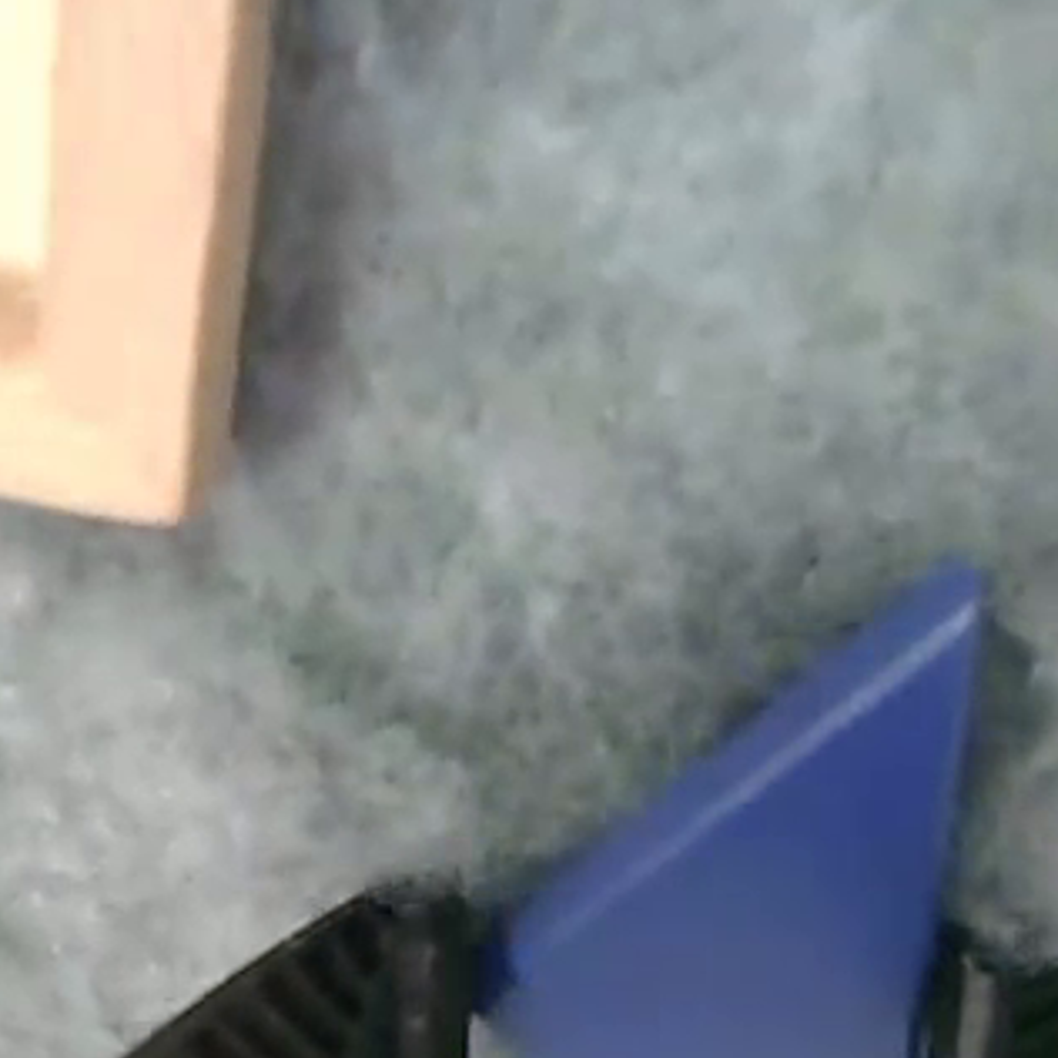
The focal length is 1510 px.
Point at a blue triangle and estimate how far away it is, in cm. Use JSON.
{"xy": [771, 945], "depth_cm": 11.5}
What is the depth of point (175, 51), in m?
0.086
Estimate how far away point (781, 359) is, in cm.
10.3
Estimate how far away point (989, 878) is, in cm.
12.0
